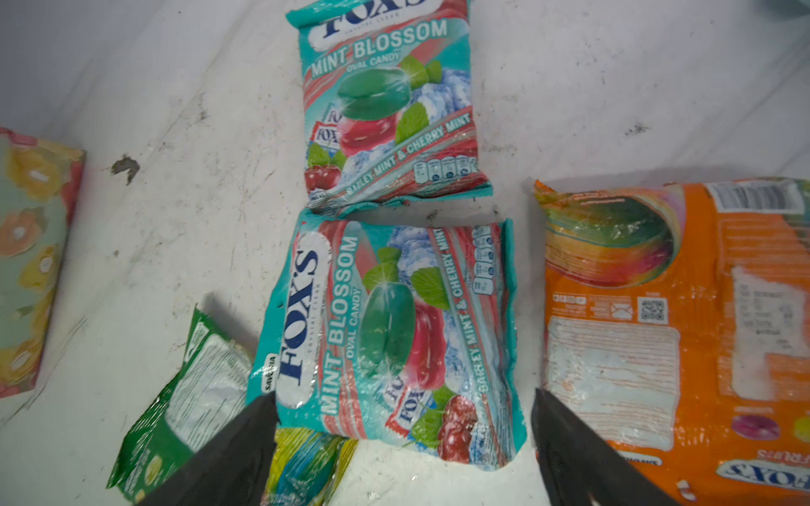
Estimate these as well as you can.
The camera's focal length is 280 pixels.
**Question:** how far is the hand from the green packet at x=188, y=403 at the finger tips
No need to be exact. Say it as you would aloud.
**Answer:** eighteen centimetres

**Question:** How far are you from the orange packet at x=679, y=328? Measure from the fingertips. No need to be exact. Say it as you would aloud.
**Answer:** fourteen centimetres

